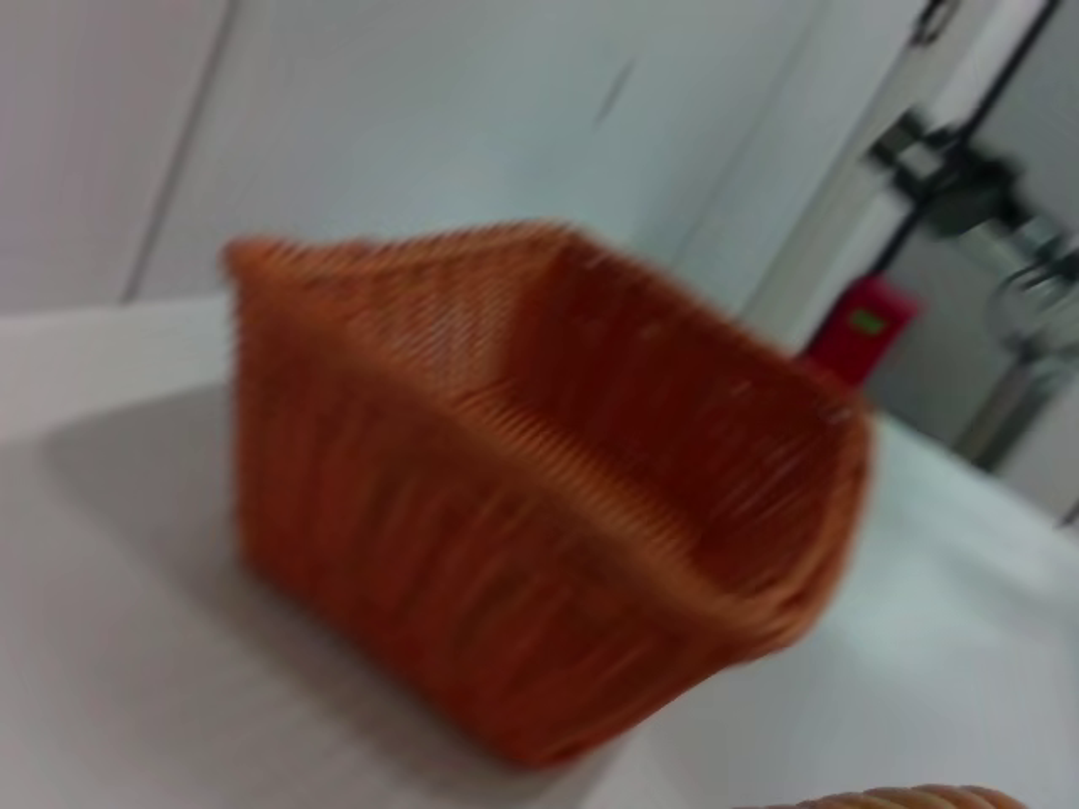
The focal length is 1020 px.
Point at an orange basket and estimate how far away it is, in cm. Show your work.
Pixel: (526, 472)
Opposite edges: (238, 303), (788, 643)
Size in pixels = √((788 − 238)² + (643 − 303)²) = 647 px
Actual size ≈ 17.7 cm
Depth = focal length × actual size / size in pixels = 1020 × 17.7 / 647 = 27.9 cm
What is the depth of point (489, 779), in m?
0.314
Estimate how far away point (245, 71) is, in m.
0.441
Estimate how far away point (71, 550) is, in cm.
31.5
